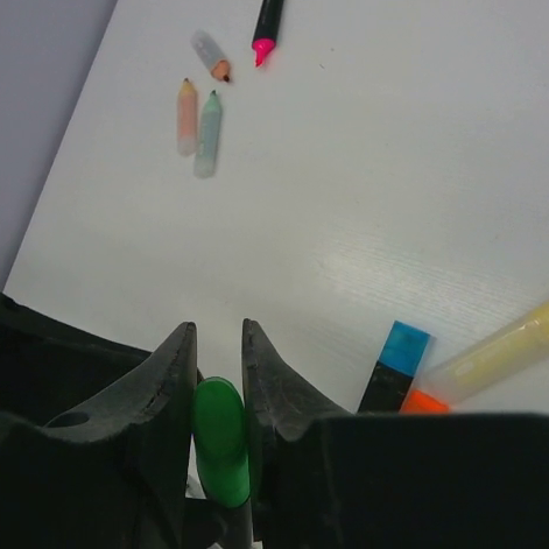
Q: What's the actual width across the blue cap near <406, 342>?
A: about 2.6 cm
Q: Not the pixel distance, the real one: how far is the blue cap near <406, 342> from the orange cap near <419, 402>?
A: about 4.1 cm
Q: What's the depth to the blue cap near <406, 342>?
A: about 31.7 cm
